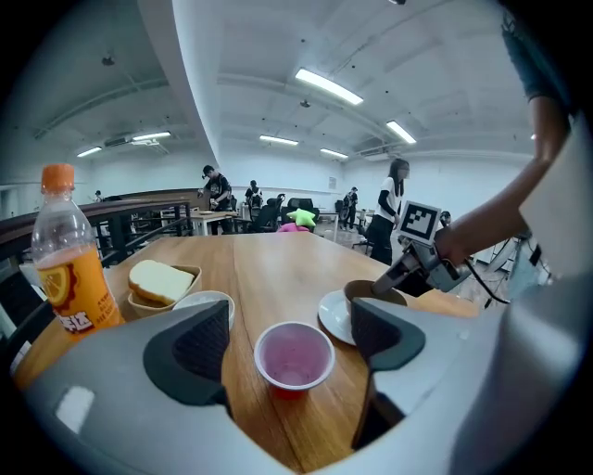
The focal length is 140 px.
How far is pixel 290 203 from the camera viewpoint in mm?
1900

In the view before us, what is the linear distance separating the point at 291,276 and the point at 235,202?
16.960 ft

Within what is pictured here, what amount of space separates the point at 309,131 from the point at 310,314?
5.395 meters

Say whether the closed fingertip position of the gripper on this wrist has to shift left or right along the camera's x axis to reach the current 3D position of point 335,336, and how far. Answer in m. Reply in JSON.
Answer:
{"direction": "right", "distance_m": 0.062}

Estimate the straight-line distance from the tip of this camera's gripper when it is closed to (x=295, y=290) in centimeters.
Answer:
23.8

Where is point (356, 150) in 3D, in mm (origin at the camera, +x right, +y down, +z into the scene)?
(2640, -3504, 4970)

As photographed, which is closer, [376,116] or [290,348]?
[290,348]

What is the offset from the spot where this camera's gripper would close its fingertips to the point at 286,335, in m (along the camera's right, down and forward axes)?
(-0.015, 0.065, 0.034)

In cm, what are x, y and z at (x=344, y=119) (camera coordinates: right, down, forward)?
(147.6, -331.6, 316.9)

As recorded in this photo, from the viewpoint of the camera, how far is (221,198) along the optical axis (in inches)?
98.43

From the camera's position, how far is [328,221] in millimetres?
6318

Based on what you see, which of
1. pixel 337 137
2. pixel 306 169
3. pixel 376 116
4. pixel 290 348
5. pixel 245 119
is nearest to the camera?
pixel 290 348

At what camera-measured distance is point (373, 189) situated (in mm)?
5010

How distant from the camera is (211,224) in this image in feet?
9.322

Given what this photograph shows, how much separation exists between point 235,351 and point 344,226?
5.514 m

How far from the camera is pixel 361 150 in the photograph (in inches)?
173.26

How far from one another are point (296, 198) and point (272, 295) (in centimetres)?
172.6

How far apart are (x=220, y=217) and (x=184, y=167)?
13.260 ft

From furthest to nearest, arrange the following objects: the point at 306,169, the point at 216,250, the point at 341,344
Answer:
the point at 306,169 → the point at 216,250 → the point at 341,344

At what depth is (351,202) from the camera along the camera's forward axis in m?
4.710

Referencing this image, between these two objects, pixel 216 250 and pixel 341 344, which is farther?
pixel 216 250

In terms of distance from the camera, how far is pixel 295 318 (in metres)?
0.242

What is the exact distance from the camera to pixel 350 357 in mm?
159

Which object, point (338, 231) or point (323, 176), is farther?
point (323, 176)

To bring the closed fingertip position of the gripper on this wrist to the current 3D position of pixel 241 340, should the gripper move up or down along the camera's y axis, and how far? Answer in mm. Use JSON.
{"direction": "down", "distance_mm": 115}

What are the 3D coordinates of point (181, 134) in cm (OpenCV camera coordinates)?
(-360.9, -328.8, 319.3)

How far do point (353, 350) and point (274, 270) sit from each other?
31.0 cm
